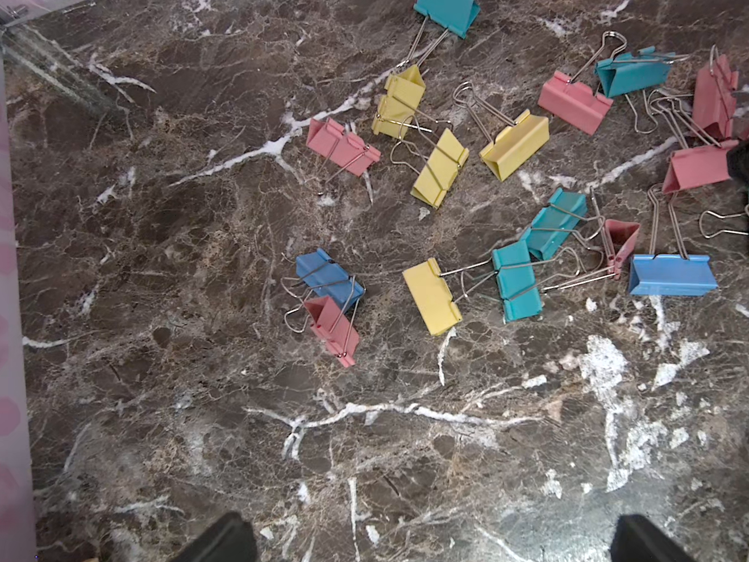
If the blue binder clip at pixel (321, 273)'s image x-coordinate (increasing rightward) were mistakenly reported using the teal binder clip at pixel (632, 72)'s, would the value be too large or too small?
Too large
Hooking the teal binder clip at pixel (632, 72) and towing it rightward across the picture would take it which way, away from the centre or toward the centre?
Away from the centre
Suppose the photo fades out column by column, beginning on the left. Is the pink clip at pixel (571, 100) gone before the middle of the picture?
No
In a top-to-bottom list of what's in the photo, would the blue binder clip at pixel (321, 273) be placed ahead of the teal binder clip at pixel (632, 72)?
No
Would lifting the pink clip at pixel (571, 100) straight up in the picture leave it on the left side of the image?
No
